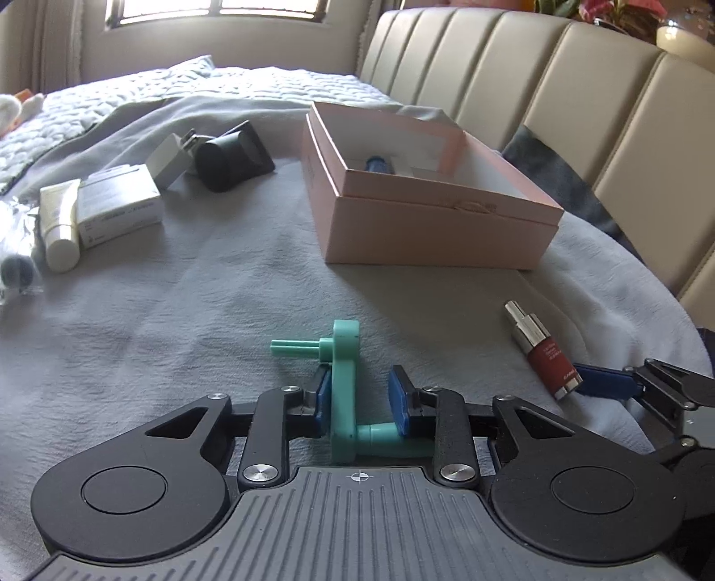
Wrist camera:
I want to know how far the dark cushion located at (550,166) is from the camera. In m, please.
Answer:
0.416m
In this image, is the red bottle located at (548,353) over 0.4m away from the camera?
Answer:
No
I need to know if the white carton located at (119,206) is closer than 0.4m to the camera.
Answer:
Yes
